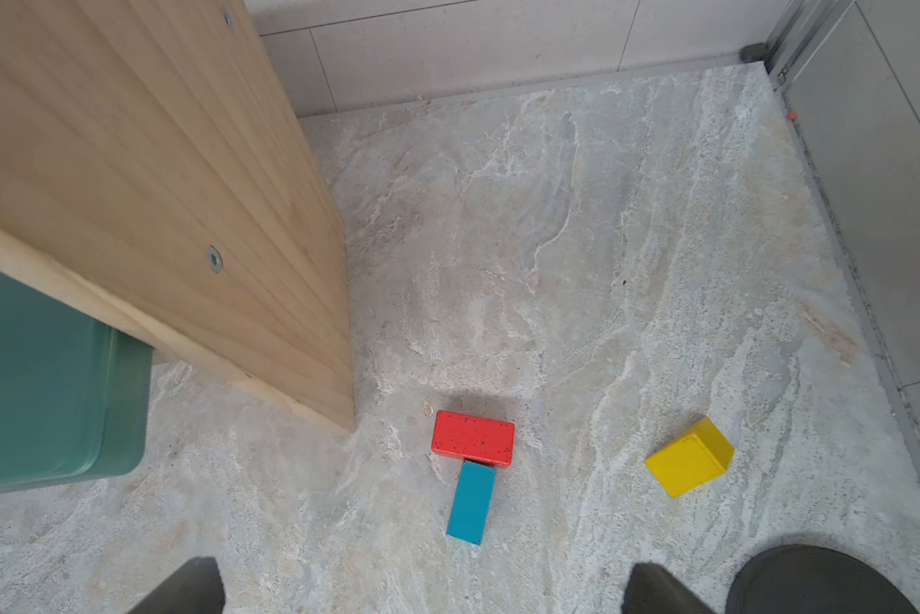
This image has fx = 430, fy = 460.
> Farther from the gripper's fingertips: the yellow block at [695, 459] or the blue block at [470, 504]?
The yellow block.
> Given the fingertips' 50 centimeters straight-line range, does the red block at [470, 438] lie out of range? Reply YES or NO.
NO.
